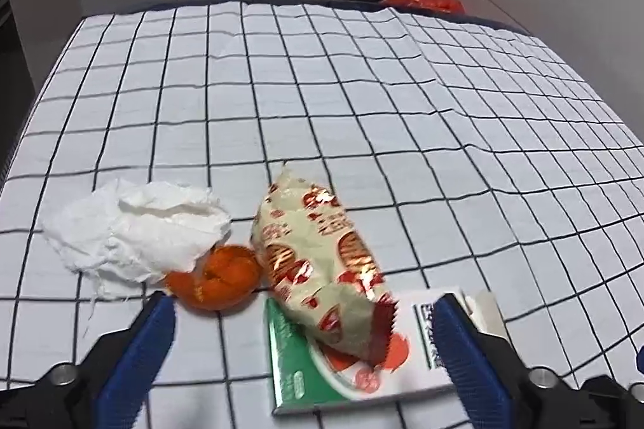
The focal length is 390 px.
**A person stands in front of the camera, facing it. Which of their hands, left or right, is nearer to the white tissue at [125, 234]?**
Right.

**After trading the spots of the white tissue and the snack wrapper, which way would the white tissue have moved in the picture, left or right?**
Right.

